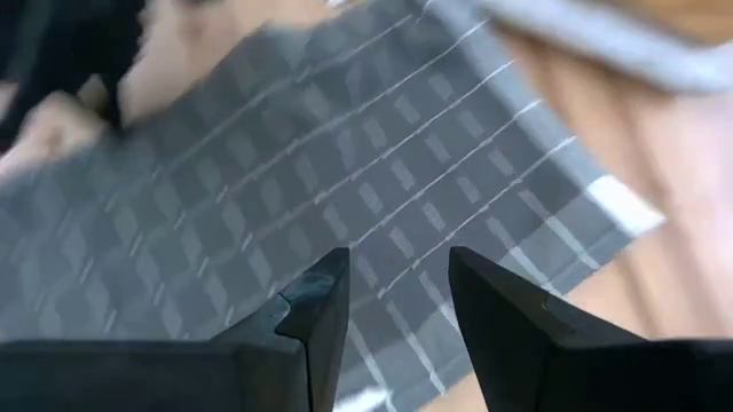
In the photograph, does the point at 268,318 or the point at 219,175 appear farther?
the point at 219,175

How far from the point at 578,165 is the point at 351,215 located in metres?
0.17

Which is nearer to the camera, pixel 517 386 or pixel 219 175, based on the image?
pixel 517 386

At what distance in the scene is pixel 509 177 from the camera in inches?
10.39

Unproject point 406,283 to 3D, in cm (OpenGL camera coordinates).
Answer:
(2.7, -5.1, -24.7)

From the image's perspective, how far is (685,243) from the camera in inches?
10.55

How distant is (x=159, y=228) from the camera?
239mm

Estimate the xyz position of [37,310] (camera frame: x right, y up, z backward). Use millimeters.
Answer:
(-202, -64, -226)

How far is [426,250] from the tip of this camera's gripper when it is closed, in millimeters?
146

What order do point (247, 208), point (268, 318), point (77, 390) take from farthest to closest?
point (247, 208)
point (268, 318)
point (77, 390)

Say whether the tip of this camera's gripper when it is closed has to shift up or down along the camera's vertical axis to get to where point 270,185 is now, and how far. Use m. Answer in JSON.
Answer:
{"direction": "up", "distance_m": 0.032}

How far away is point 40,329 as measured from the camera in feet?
0.74

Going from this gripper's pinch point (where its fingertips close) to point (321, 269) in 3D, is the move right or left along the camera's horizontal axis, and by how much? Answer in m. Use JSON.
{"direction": "left", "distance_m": 0.021}

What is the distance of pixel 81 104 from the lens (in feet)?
0.70

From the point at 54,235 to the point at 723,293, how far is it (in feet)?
1.50

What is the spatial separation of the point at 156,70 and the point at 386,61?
162 mm

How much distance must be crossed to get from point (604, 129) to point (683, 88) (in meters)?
0.05

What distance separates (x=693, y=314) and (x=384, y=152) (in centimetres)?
24.8

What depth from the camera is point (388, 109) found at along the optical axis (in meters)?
0.26

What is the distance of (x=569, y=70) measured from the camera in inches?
11.05

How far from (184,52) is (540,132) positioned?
261 millimetres

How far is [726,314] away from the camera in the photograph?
0.26 meters

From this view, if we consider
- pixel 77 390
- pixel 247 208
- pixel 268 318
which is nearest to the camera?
pixel 77 390

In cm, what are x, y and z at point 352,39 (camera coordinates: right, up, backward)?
(-1.0, 12.3, -27.1)

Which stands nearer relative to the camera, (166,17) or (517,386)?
(517,386)

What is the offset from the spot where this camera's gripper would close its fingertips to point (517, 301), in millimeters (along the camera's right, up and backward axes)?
(19, 0, 38)

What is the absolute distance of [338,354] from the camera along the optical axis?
0.286ft
